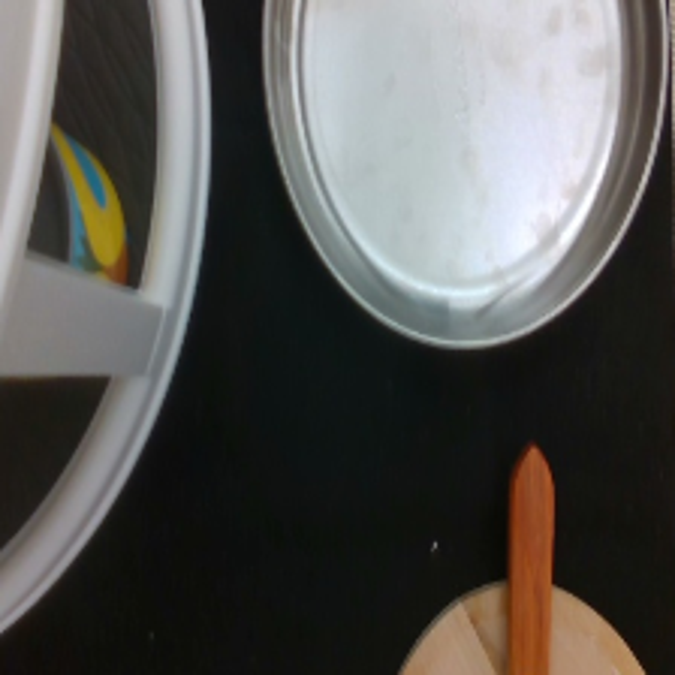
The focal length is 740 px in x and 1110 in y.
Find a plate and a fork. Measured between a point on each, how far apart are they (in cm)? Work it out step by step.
Plate: pixel (462, 158), depth ~ 31.6 cm
Fork: pixel (531, 558), depth ~ 30.4 cm
Gap in the image plane ~ 11.5 cm
Depth gap = 31.6 - 30.4 = 1.2 cm
Distance = sqrt(gap in the image plane**2 + depth gap**2) = sqrt(11.5**2 + 1.2**2) = 11.6 cm
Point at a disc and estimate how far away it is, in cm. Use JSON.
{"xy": [474, 640], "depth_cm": 31.1}
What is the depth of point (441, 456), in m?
0.31
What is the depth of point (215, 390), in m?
0.31
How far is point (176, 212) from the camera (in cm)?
28.8
